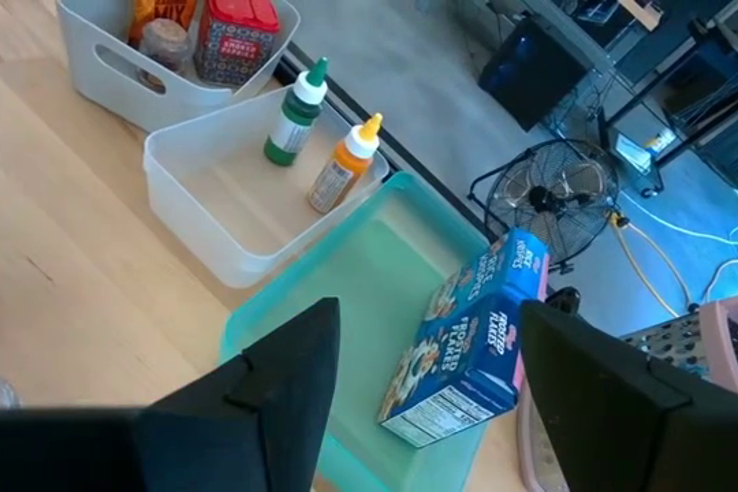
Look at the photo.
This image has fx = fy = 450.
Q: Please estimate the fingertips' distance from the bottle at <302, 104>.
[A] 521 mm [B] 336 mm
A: B
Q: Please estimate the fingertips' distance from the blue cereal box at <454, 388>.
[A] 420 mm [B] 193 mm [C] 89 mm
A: B
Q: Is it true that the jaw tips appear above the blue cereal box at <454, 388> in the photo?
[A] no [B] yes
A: B
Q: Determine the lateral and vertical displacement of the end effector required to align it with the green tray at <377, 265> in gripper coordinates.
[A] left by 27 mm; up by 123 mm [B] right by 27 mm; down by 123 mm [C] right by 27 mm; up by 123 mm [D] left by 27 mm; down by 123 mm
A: D
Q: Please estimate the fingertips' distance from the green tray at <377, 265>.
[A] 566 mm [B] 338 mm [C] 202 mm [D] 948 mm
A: B
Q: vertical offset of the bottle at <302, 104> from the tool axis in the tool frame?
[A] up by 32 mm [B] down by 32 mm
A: A
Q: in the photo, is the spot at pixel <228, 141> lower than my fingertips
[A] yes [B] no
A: B
